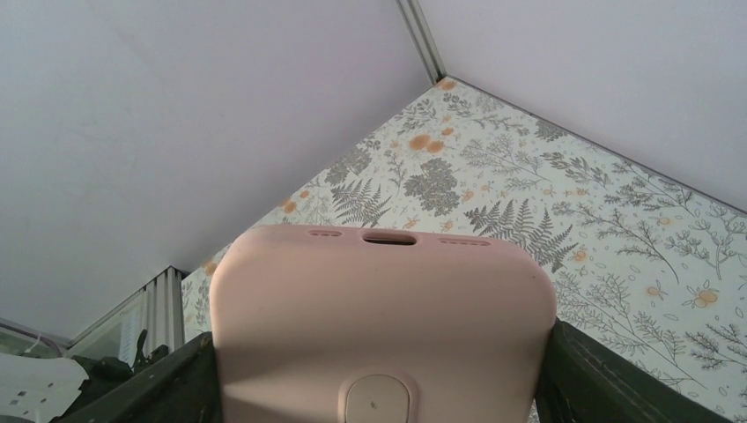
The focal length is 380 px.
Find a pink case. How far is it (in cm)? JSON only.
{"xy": [338, 308], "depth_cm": 7.7}
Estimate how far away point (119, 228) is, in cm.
74.3
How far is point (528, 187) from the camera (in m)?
0.532
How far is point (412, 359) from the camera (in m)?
0.081
